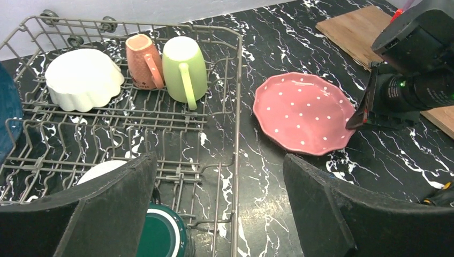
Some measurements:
I'm about to grab the yellow-green mug. How wide is it (mm)? Answer in a sentence.
Answer:
The physical width of the yellow-green mug comes out to 76 mm.
The pink dotted plate seen at [303, 109] and the yellow-green mug seen at [183, 61]: distance (mm)? Answer in a sentence.
Answer:
As the crow flies, the pink dotted plate seen at [303, 109] to the yellow-green mug seen at [183, 61] is 252 mm.
Estimate the physical length of the yellow-green mug from the picture. Answer in mm. Answer in a sentence.
Answer:
The longest visible dimension of the yellow-green mug is 127 mm.
What's the depth to the white fluted bowl seen at [84, 77] (mm)? Answer in a sentence.
Answer:
From where the picture was taken, the white fluted bowl seen at [84, 77] is about 420 mm away.
How far away does the yellow-green mug sit from the point where this was shot (mm)? Answer in a sentence.
Answer:
The yellow-green mug appears at a camera distance of 377 mm.
